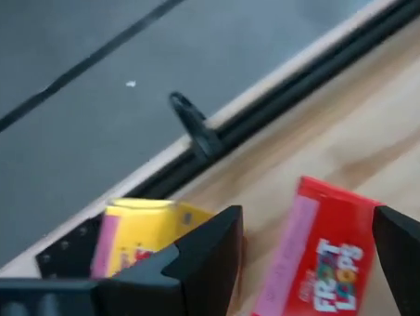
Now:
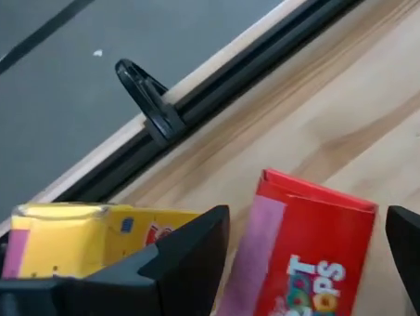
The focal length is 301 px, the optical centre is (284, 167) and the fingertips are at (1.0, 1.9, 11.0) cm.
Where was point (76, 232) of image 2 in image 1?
[154, 219]
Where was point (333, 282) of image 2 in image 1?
[353, 260]
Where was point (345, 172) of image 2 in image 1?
[360, 190]
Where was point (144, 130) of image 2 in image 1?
[189, 149]
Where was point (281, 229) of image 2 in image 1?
[314, 219]
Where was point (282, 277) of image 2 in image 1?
[313, 255]
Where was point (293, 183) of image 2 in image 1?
[324, 186]
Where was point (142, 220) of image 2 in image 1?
[196, 216]
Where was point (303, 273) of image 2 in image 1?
[330, 253]
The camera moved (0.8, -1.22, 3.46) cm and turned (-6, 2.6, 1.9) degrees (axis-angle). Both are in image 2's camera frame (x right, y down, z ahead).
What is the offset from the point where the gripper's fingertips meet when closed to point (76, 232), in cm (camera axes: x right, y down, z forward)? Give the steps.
Match in image 1: (154, 219)
Lens distortion: small
With the camera's turn undone = (154, 219) rotated by (6, -2.6, -1.9) degrees = (141, 192)
Parallax in x = 141 - 76 = 65 px
Pixels from centre = 141 - 284 = -143 px
Depth = (focal length · move right - pixels from centre · move ahead) / parallax = (301 · 0.8 - (-143) · 3.46) / 65 = (240.8 - (-494.78)) / 65 = 735.58 / 65 = 11.3 cm
Right of the camera = (x - centre x) · depth / focal length = (76 - 284) · 11.3 / 301 = -7.8 cm
Down from the camera = (y - centre y) · depth / focal length = (232 - 167) · 11.3 / 301 = 2.4 cm
Offset = (right, down, depth) - fingertips = (-7.8, 2.4, 11.3) - (1.0, 1.9, 11.0) = (-8.8, 0.5, 0.3) cm
If I closed now, would that point be between the fingertips? no
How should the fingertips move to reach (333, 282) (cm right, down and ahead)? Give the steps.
Match in image 1: (353, 260)
Lens distortion: small
With the camera's turn undone = (353, 260) rotated by (6, -2.6, -1.9) degrees = (340, 224)
Parallax in y = 224 - 282 = -58 px
Pixels from centre = 224 - 167 = 57 px
Depth = (focal length · move down - pixels from centre · move ahead) / parallax = (301 · (-1.22) - 57 · 3.46) / (-58) = (-367.22 - 197.22) / (-58) = -564.44 / (-58) = 9.7 cm
Right of the camera = (x - centre x) · depth / focal length = (333 - 284) · 9.7 / 301 = 1.6 cm
Down from the camera = (y - centre y) · depth / focal length = (282 - 167) · 9.7 / 301 = 3.7 cm
Offset = (right, down, depth) - fingertips = (1.6, 3.7, 9.7) - (1.0, 1.9, 11.0) = (0.6, 1.8, -1.3) cm
If I closed now, would that point be between the fingertips? maybe
